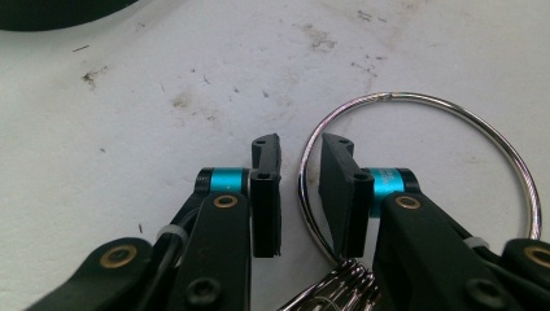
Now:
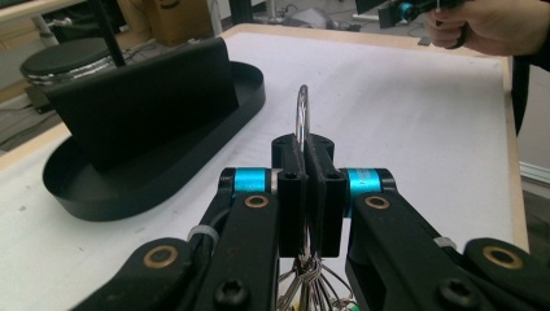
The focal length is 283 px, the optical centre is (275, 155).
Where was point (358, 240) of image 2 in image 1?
on the gripper
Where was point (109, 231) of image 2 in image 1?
[31, 47]
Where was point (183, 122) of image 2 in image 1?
out of view
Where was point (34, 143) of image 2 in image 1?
out of view
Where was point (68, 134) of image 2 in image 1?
out of view
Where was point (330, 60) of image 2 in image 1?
out of view
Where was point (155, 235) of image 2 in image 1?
[108, 58]
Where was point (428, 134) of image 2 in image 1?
out of view
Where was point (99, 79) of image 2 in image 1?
out of view
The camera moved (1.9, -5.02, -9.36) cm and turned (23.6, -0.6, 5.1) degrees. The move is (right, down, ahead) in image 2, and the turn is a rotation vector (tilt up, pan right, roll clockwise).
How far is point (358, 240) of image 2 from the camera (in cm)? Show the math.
In image 1: it moves with the camera, so can't triangulate
Depth by eye: about 7.4 cm
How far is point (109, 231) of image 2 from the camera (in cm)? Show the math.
In image 1: (31, 47)
Lens distortion: small
Corrected for the turn = (31, 47) rotated by (-23.6, 0.6, -5.1) degrees = (45, 189)
Shift in x = 45 - 109 = -64 px
Pixels from centre = 45 - 275 = -230 px
Depth = (focal length * move right - pixels from centre * move ahead) / shift = (283 * 1.9 - (-230) * (-9.36)) / (-64) = (537.7 - 2152.8) / (-64) = -1615.1 / (-64) = 25.2 cm
